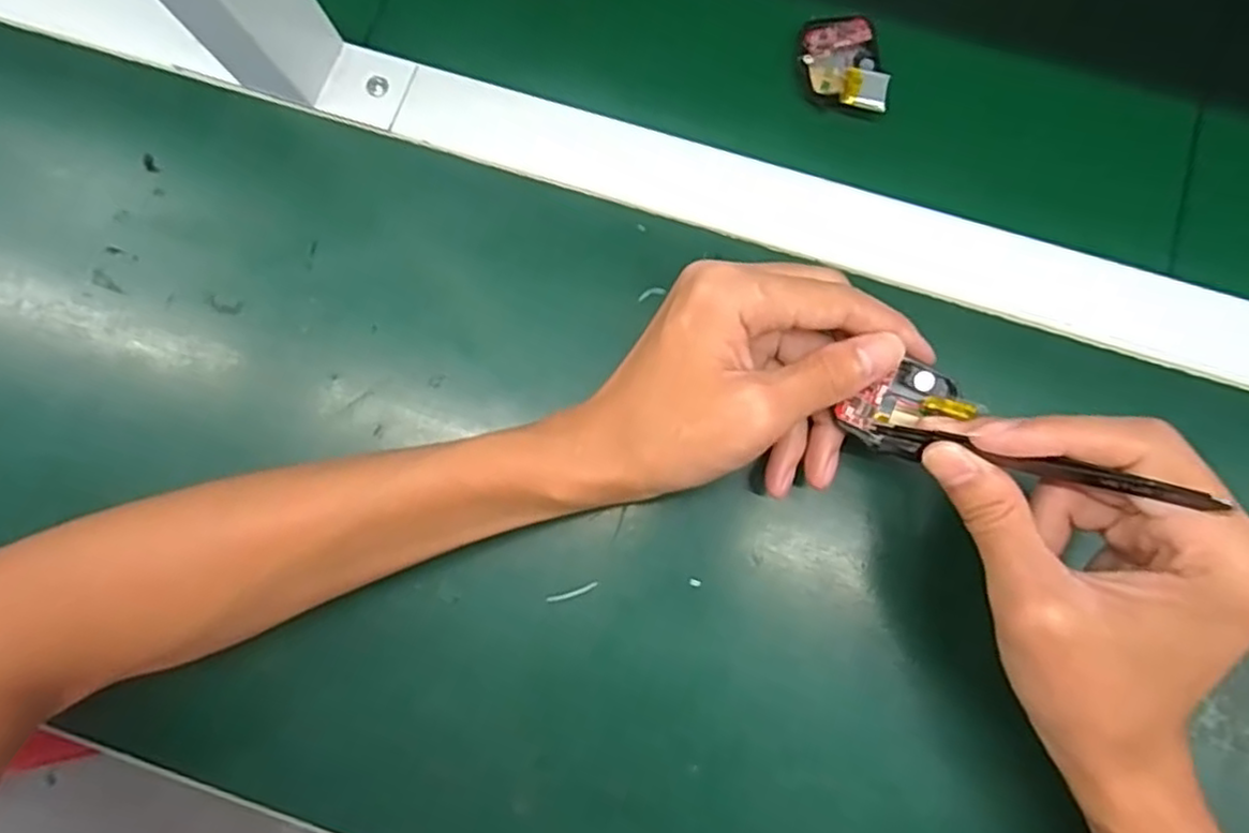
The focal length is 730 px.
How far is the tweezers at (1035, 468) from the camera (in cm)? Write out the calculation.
Edges: (877, 445), (1231, 506)
Real size across the line of sight ~ 12.0 cm
Apparent size = sqrt((1231 - 877)**2 + (506 - 445)**2) = 359 px
Distance from the camera = focal length * real size / apparent size = 730 * 12.0 / 359 = 24.4 cm
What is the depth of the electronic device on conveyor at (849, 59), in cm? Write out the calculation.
Edges: (853, 15), (853, 111)
Real size across the line of sight ~ 4.7 cm
Apparent size = 111 - 15 = 96 px
Distance from the camera = focal length * real size / apparent size = 730 * 4.7 / 96 = 35.7 cm
